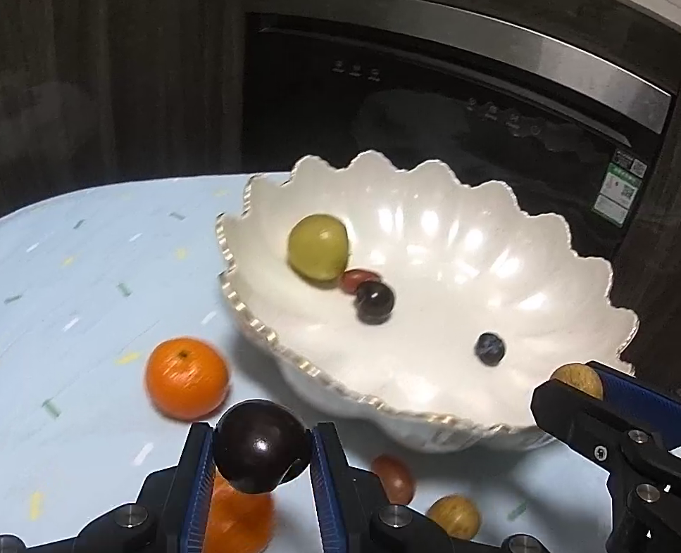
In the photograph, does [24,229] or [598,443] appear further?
[24,229]

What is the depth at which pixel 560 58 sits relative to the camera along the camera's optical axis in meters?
0.394

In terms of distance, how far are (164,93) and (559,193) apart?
0.560 m

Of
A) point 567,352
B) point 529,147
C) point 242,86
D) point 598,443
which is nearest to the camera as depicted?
point 598,443

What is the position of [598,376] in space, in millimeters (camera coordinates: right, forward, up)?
(102, 142, -34)

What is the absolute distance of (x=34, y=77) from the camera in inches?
14.96

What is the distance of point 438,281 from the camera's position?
348 millimetres

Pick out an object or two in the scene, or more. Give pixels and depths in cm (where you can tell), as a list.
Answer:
- reddish fruit [392,477]
- dark plum [260,456]: 10.1 cm
- worktop [42,340]: 23.4 cm

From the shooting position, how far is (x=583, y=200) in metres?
0.459

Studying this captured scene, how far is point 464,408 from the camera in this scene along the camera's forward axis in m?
0.244

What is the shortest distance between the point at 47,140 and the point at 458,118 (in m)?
0.518

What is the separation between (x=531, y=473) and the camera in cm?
22.1

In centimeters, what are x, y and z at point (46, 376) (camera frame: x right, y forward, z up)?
(-17.8, 21.2, -5.9)

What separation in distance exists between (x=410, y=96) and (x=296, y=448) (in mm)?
515

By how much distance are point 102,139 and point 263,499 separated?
54.2 centimetres

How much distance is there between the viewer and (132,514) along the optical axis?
6.4 centimetres

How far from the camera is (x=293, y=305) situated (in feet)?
0.947

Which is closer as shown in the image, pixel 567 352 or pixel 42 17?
pixel 567 352
